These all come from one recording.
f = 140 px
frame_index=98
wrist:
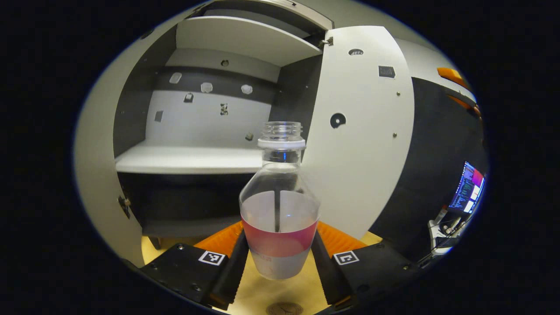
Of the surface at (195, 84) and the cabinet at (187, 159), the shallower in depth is the cabinet at (187, 159).
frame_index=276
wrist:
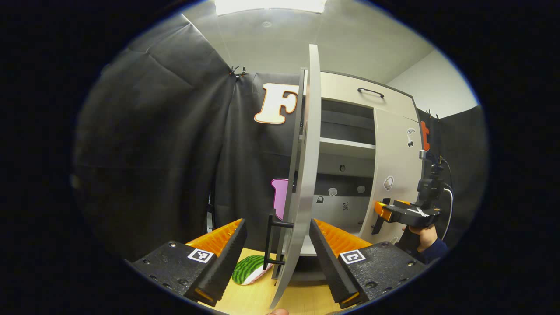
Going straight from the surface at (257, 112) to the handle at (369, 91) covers 57.8cm.
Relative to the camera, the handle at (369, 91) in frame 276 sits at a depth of 37.2cm.
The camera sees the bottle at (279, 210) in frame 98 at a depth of 8.3cm.
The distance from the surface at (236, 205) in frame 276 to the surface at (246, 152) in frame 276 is 32.0cm.
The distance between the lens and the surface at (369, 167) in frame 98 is 22.9cm.
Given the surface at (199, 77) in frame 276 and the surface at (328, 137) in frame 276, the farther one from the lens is the surface at (328, 137) in frame 276.
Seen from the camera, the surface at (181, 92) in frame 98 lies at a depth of 36.5cm.
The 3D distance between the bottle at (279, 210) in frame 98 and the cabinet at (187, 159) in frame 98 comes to 30.3cm.
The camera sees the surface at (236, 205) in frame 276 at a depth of 67.3cm.
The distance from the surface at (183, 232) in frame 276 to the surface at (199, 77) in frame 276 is 74.5cm.
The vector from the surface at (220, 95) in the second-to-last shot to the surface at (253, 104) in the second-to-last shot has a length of 14.9cm.
